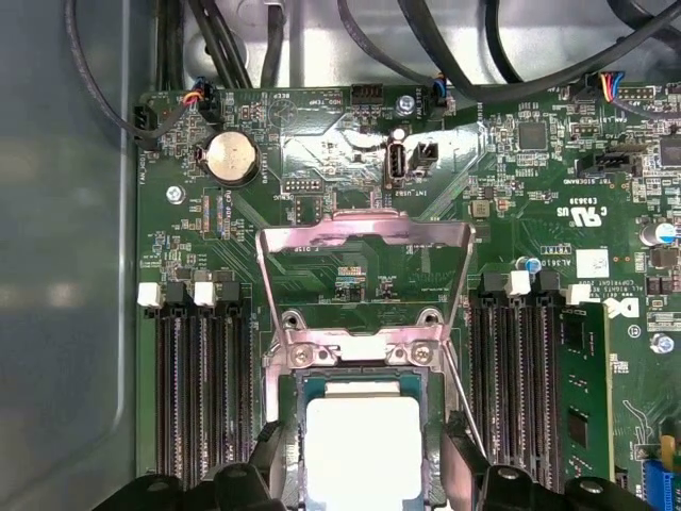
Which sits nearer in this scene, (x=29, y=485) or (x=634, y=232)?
(x=29, y=485)

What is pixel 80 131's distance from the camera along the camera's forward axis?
14.0cm

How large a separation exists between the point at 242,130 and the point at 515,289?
0.407 ft

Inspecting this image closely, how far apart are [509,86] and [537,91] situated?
12 mm

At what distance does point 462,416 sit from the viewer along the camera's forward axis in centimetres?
16.6

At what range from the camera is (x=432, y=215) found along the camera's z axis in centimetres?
17.2

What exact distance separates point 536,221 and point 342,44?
0.380 feet

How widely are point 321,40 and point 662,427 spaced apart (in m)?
0.217

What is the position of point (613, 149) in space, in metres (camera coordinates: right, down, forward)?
(0.112, -0.046, 0.170)

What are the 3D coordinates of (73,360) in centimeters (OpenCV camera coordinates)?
(-8.5, 3.2, 13.4)

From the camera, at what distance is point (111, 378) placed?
15.6cm

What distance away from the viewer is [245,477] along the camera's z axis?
10.5 cm

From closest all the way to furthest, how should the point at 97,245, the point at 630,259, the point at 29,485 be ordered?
the point at 29,485 → the point at 97,245 → the point at 630,259

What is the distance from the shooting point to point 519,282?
0.499 ft

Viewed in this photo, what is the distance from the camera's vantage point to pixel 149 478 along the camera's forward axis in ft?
0.335

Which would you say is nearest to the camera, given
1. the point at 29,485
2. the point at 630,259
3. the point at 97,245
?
the point at 29,485

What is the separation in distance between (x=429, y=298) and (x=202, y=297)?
8.8cm

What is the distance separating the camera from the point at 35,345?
0.118m

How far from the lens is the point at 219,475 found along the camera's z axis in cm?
10.6

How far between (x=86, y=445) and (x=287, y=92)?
0.496 feet

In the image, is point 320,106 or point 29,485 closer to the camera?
point 29,485

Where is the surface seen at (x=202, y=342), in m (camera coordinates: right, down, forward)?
(-0.054, 0.032, 0.167)
